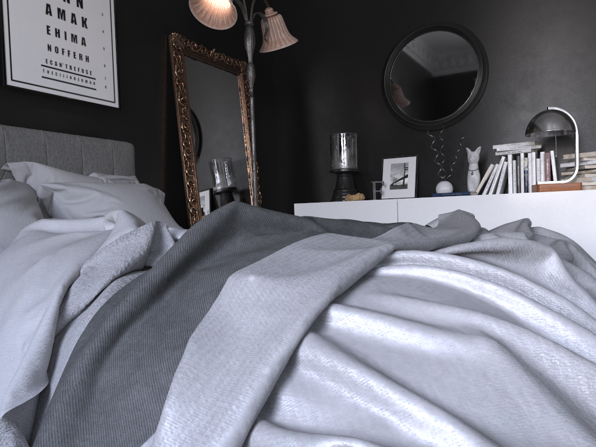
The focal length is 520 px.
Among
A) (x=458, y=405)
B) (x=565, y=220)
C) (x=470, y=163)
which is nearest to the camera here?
(x=458, y=405)

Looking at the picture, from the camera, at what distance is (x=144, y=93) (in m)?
3.68

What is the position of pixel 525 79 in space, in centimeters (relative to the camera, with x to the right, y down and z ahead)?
(182, -124, 414)

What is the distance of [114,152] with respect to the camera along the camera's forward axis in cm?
324

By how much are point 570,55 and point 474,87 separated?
0.72m

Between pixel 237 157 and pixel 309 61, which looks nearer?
pixel 237 157

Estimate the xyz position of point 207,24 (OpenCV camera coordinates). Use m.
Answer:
(-0.60, -1.40, 3.44)

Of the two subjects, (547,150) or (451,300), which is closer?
(451,300)

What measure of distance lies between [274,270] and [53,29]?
2.78 m

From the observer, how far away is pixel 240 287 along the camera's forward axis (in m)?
0.89

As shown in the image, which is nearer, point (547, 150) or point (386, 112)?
point (547, 150)

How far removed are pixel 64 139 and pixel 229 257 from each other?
227 cm

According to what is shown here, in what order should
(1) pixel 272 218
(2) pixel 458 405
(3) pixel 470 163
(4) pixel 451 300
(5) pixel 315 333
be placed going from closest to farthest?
(2) pixel 458 405
(5) pixel 315 333
(4) pixel 451 300
(1) pixel 272 218
(3) pixel 470 163

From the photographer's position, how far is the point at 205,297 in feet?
3.06

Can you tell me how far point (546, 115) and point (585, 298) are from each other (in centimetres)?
258

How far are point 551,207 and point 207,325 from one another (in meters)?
3.27

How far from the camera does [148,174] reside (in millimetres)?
3710

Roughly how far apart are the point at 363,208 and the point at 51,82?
2.38 m

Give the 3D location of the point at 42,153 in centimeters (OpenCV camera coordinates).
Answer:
(-139, -43, 280)

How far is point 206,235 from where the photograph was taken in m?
1.09

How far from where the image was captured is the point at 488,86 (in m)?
4.28

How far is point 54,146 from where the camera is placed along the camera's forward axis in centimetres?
287

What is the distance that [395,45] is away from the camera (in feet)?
15.1
